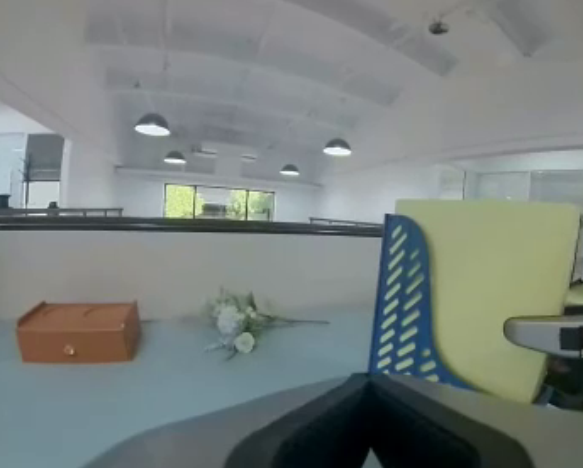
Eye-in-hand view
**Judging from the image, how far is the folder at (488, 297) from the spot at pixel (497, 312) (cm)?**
1.9 centimeters

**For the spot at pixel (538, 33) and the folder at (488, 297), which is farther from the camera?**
the spot at pixel (538, 33)

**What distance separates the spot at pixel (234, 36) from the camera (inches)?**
128.6 inches

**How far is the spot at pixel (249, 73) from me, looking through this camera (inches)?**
157.7 inches

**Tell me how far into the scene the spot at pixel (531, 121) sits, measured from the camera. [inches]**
82.1 inches

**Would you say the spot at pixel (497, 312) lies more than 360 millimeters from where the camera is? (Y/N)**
N

